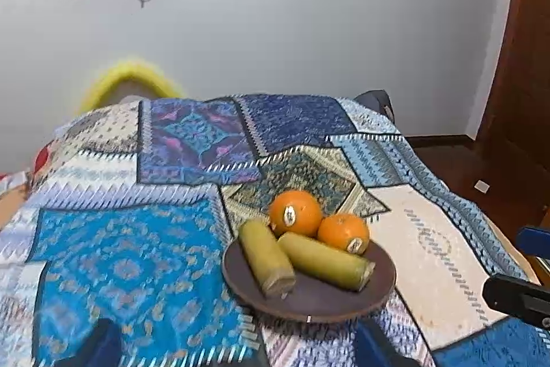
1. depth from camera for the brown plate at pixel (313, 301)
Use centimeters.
35.2 cm
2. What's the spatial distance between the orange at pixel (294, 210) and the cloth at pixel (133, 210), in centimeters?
21.9 cm
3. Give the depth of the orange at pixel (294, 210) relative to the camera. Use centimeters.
41.8 cm
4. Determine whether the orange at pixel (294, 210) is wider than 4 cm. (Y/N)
Y
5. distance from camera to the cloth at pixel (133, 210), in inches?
18.8 in
